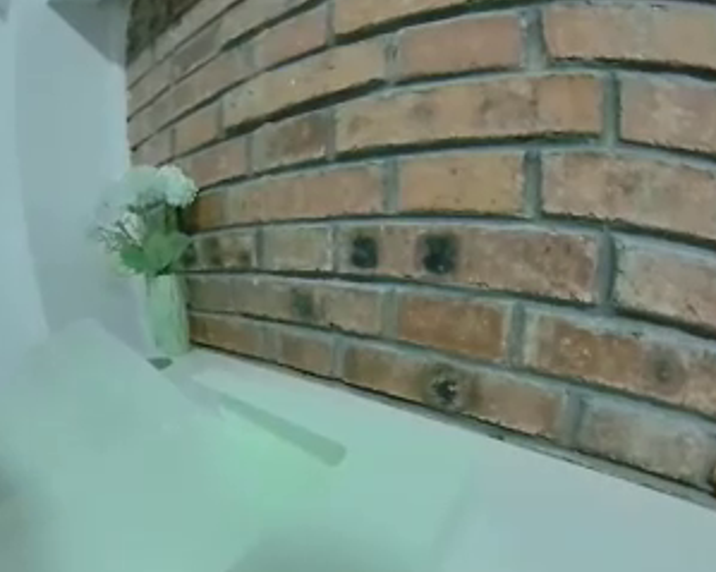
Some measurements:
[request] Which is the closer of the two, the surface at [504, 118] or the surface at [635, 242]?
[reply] the surface at [635, 242]
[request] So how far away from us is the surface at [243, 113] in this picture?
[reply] 439 millimetres
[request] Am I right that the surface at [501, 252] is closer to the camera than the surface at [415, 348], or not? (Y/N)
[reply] Y
